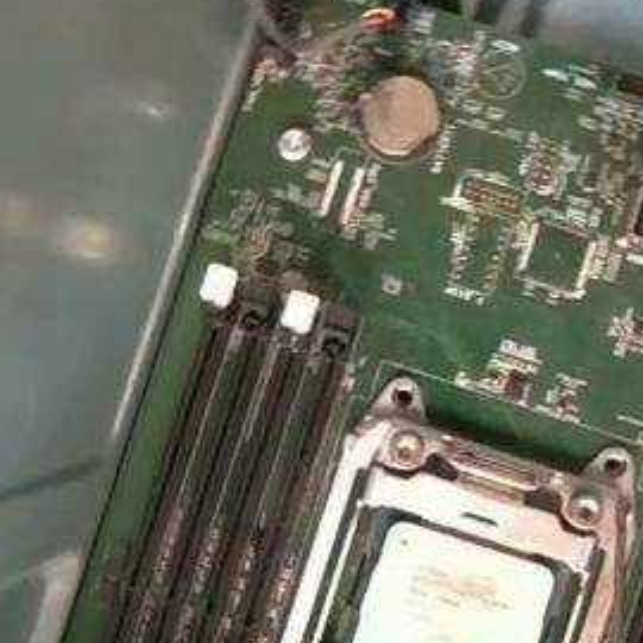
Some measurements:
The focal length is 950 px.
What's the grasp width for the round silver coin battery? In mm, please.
21 millimetres
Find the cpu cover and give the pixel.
(491, 470)
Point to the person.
This photo doesn't show any person.
